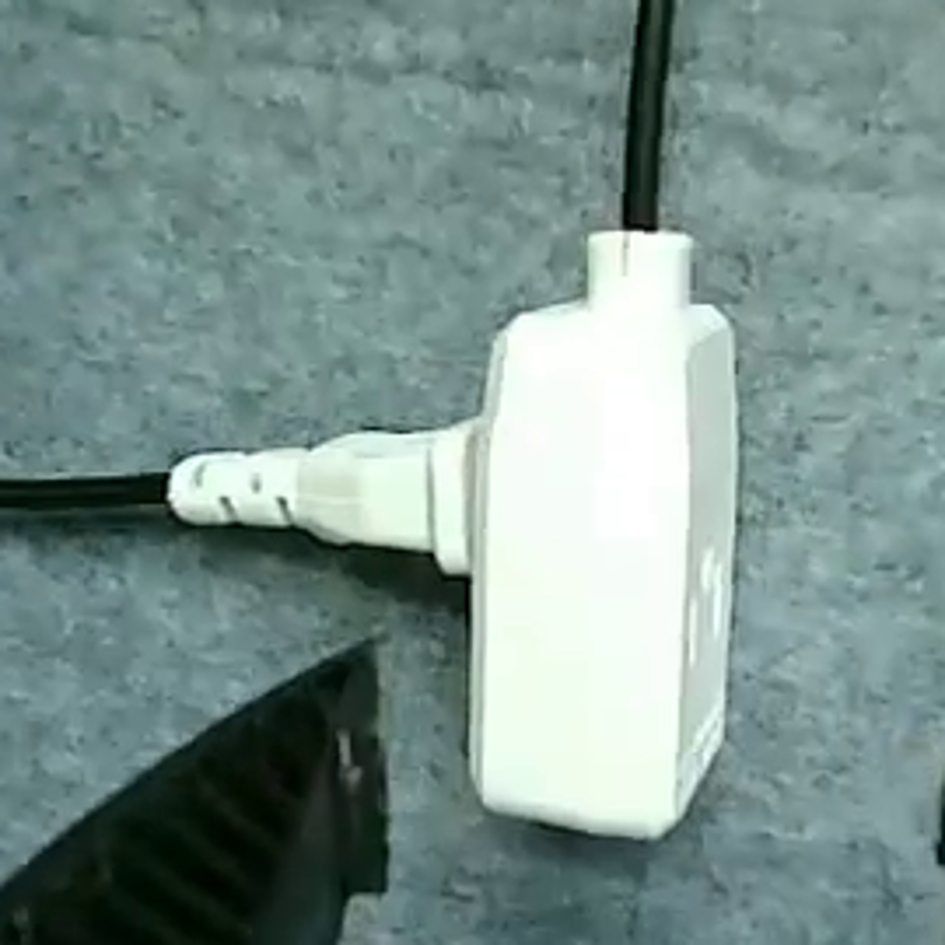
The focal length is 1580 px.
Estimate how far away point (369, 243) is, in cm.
16.7
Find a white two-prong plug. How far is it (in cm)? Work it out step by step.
Location: (582, 498)
Endpoints: (457, 423), (678, 821)
Apparent span = √((678 - 457)² + (821 - 423)²) = 455 px
True span ≈ 4.2 cm
Depth = focal length · true span / apparent span = 1580 · 4.2 / 455 = 14.6 cm
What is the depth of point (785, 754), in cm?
17.0
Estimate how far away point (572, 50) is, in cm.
15.8
